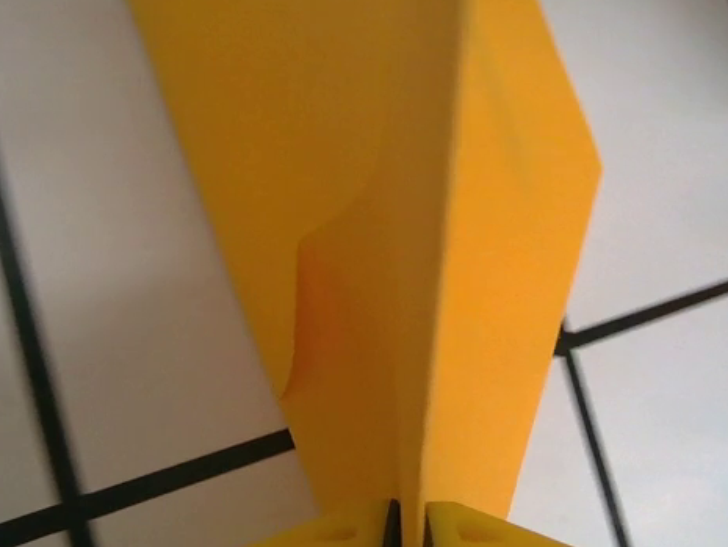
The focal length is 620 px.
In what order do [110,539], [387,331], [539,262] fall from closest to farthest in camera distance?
[110,539] < [387,331] < [539,262]

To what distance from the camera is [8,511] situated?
0.09 m

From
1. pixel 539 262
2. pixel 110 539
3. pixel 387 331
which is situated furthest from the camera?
pixel 539 262

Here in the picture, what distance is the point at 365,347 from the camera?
116mm

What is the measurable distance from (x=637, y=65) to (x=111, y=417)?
15.1 centimetres

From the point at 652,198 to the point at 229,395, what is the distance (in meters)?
0.12

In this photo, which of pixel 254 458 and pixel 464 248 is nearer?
pixel 254 458

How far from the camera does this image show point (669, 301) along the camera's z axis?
0.492ft

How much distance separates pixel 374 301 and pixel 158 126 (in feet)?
0.16

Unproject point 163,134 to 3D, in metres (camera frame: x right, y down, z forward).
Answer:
(-0.035, -0.024, 0.113)

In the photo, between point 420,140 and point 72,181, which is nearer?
point 72,181

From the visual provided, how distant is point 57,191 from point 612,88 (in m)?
0.13

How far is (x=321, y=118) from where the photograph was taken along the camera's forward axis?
12.3cm

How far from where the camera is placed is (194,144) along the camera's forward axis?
0.11m

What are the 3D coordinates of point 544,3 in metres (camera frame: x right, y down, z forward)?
(0.045, -0.067, 0.153)

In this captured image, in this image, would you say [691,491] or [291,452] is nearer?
[291,452]

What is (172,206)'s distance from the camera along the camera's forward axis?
0.363ft

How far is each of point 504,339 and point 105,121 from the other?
8.7cm

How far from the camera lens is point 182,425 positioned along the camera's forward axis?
10.4cm

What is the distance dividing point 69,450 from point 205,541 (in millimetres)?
26

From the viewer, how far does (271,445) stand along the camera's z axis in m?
0.11

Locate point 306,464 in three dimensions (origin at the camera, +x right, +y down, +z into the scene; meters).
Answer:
(-0.010, 0.034, 0.110)

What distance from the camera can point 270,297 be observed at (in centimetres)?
11.3
